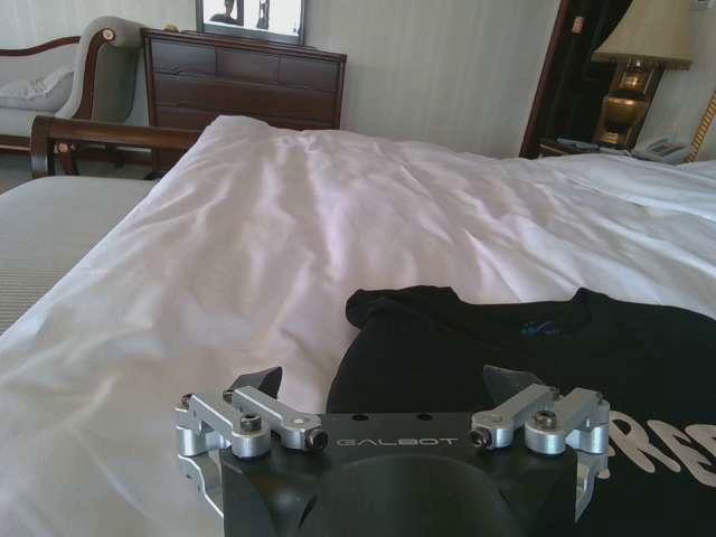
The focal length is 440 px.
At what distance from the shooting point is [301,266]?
479 mm

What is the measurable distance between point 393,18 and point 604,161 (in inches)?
89.23

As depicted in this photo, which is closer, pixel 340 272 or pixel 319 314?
pixel 319 314

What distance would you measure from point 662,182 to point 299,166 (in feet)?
2.912

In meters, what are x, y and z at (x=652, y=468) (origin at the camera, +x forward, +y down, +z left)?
(0.282, 0.124, -0.188)

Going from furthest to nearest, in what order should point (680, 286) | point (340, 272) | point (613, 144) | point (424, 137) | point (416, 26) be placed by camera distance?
point (424, 137) → point (416, 26) → point (613, 144) → point (680, 286) → point (340, 272)

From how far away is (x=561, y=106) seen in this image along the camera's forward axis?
329.1 centimetres

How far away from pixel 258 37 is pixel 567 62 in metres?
2.177

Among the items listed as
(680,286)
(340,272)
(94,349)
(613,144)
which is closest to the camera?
(94,349)

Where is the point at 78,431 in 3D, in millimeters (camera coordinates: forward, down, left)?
(224, 80, 143)

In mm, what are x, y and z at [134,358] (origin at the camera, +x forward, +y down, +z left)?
(290, 55, 148)

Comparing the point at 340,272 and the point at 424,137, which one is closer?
the point at 340,272

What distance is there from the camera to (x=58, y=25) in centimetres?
269.9

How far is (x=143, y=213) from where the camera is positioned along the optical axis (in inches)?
21.36

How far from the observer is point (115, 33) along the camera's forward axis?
2183mm

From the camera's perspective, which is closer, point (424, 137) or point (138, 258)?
point (138, 258)

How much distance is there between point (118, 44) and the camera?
2227mm

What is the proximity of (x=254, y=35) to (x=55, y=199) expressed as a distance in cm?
228.5

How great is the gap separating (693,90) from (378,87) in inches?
73.98

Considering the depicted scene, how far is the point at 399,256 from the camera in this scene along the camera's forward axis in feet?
1.767

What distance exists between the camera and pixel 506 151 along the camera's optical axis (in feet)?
11.654

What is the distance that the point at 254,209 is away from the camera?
621 mm

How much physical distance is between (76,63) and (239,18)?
107.2 centimetres
